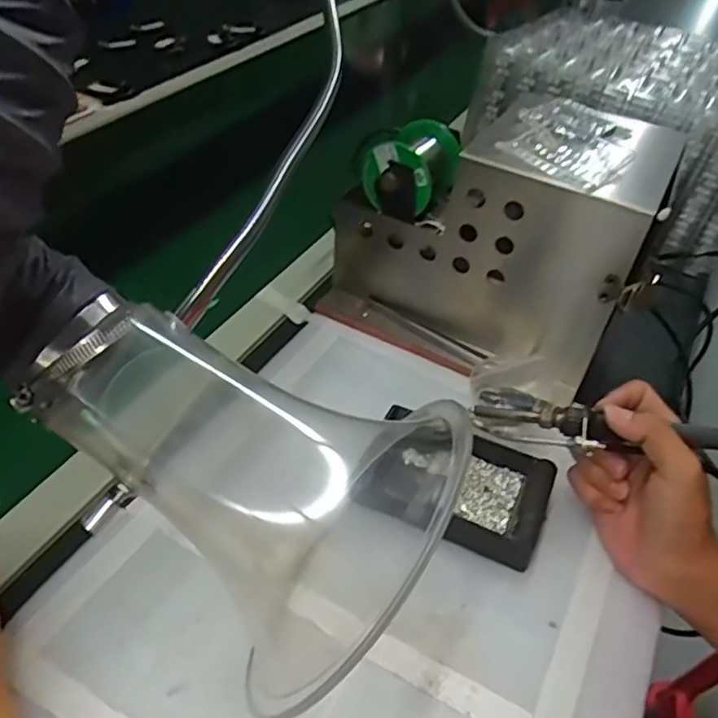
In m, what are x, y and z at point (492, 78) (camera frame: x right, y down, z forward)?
(0.148, -0.310, 0.698)

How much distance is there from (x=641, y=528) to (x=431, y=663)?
15.1 centimetres

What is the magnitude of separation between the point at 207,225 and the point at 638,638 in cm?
96.1

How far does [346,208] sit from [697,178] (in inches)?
14.29

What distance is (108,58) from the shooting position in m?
1.055

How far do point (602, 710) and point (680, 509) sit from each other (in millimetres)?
123

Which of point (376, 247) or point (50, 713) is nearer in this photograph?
point (50, 713)

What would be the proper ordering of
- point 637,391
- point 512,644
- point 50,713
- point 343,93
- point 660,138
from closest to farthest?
point 50,713 → point 512,644 → point 637,391 → point 660,138 → point 343,93

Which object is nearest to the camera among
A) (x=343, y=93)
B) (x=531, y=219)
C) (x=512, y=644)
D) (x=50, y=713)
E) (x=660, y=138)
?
(x=50, y=713)

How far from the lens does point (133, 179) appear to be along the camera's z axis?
1078 mm

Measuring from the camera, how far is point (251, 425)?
0.289m

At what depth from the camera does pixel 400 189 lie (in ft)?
1.731

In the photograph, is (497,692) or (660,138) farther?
(660,138)

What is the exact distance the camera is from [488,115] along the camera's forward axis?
2.398 ft

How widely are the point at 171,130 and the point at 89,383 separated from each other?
0.853 m

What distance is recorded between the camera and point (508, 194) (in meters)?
0.461

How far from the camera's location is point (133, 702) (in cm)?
34.1

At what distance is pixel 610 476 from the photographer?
41.0cm

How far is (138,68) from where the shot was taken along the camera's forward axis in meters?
1.024

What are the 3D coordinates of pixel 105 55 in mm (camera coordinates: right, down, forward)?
(-428, -511, 1065)

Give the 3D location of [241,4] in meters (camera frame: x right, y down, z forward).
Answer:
(-0.277, -0.836, 1.488)

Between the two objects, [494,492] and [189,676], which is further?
[494,492]

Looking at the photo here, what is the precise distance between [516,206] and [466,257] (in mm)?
64
